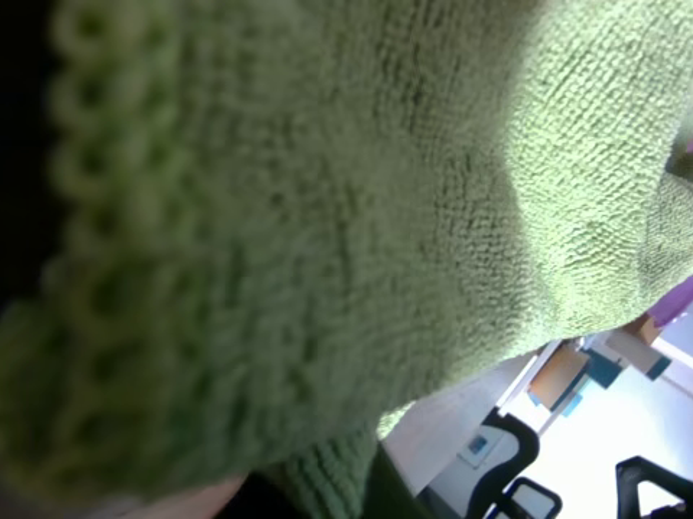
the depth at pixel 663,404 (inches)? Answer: Roughly 104.2 in.
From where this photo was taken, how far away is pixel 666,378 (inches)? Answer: I'd estimate 106.5 in.
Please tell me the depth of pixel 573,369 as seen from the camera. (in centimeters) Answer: 111.0 cm.
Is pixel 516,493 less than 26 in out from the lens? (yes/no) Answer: No
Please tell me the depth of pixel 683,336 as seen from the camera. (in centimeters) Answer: It's 266.0 cm away.
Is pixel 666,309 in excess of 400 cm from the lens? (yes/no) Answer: No
